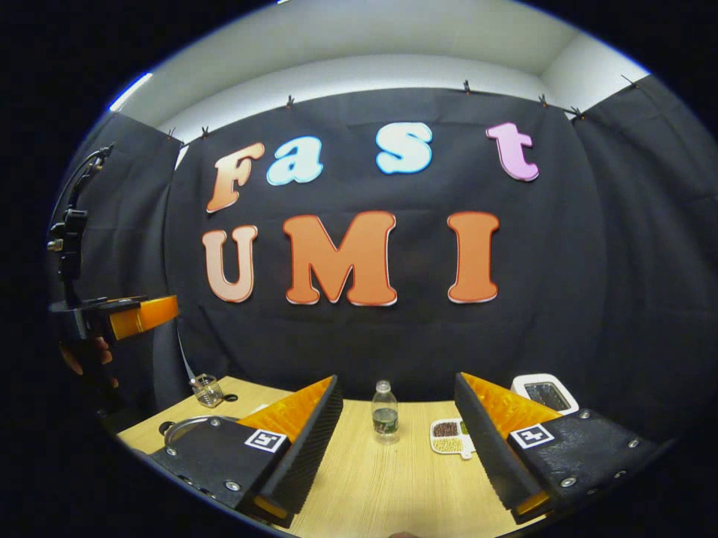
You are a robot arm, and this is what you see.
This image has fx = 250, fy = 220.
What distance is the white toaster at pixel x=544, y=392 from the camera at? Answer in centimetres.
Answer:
It's 34.3 cm away.
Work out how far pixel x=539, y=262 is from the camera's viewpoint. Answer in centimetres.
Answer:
About 58.3 cm.
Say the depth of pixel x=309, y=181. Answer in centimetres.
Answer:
Somewhere near 72.0 cm.
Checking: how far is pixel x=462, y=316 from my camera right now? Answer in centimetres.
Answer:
Looks like 64.6 cm.
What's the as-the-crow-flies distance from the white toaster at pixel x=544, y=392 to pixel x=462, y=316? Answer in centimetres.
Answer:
About 34.6 cm apart.
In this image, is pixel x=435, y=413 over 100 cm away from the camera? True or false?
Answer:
false
